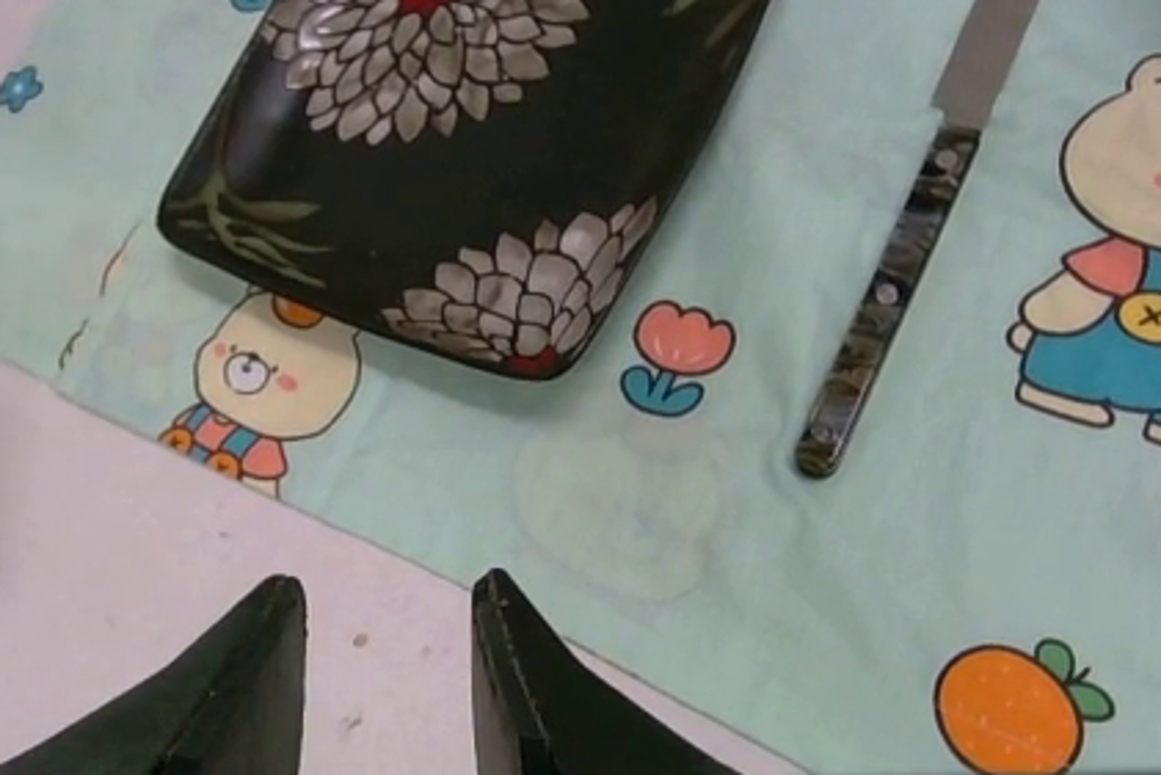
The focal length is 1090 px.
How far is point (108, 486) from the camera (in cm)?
42.7
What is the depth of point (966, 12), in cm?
33.6
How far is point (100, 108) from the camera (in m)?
0.490
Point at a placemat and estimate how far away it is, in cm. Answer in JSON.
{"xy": [1035, 583], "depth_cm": 28.5}
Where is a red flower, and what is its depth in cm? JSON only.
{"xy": [679, 337], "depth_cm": 34.6}
